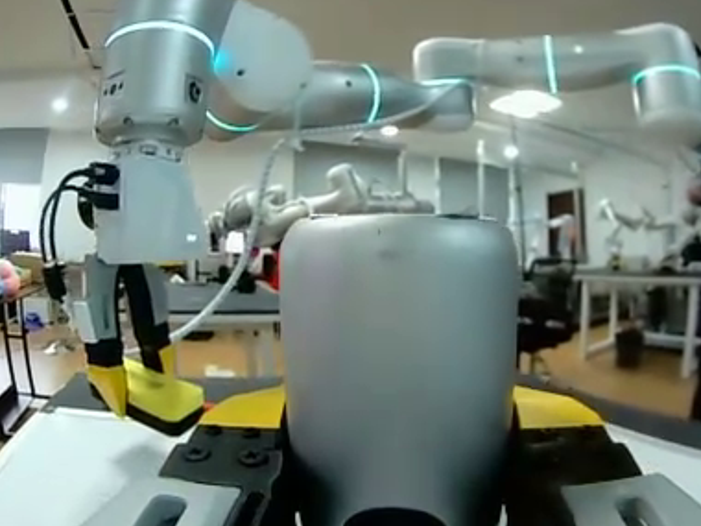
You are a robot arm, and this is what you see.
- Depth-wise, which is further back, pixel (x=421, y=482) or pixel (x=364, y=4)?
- Pixel (x=364, y=4)
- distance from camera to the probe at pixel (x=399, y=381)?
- 0.07 m
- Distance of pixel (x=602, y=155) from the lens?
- 4.33 m
